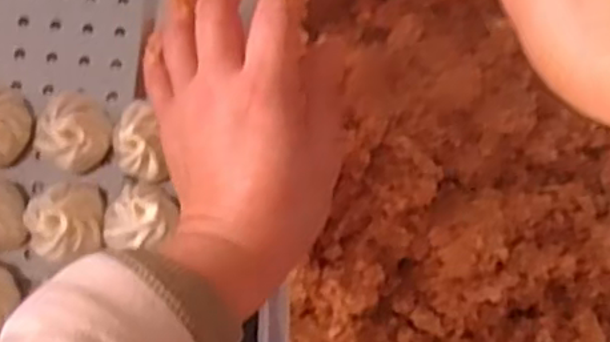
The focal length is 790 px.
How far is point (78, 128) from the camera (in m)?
0.382
